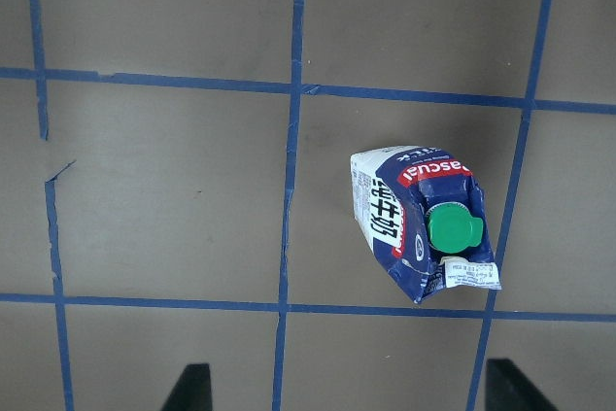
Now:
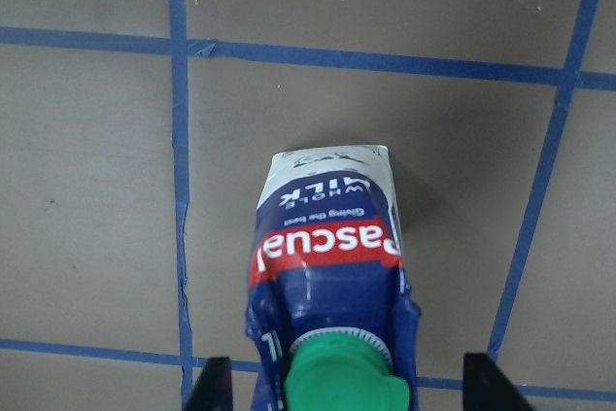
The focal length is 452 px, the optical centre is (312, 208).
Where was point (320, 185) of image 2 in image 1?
[417, 151]
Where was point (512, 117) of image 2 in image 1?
[497, 127]
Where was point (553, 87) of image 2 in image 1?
[519, 109]
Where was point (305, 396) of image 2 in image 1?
[439, 229]
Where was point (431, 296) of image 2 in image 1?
hidden
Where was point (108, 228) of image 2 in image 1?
[236, 210]
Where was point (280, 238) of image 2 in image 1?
[414, 168]
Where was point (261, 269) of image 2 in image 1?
[410, 179]
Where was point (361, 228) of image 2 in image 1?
[450, 162]
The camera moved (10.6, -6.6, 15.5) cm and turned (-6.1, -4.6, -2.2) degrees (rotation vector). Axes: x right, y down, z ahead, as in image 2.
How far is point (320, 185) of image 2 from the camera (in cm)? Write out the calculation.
In image 1: (417, 151)
Lens distortion: small
With the camera's turn undone = (417, 151) rotated by (6.1, 4.6, 2.2) degrees = (462, 104)
Shift in x = 462 - 320 = 142 px
Pixels from centre = 462 - 312 = 150 px
Depth = (focal length * move right - pixels from centre * move ahead) / shift = (452 * 10.6 - 150 * 15.5) / 142 = (4791.2 - 2325) / 142 = 2466.2 / 142 = 17.4 cm
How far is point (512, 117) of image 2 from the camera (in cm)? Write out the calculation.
In image 1: (497, 127)
Lens distortion: small
With the camera's turn undone = (497, 127) rotated by (6.1, 4.6, 2.2) degrees = (550, 80)
Shift in x = 550 - 512 = 38 px
Pixels from centre = 550 - 312 = 238 px
Depth = (focal length * move right - pixels from centre * move ahead) / shift = (452 * 10.6 - 238 * 15.5) / 38 = (4791.2 - 3689) / 38 = 1102.2 / 38 = 29.0 cm
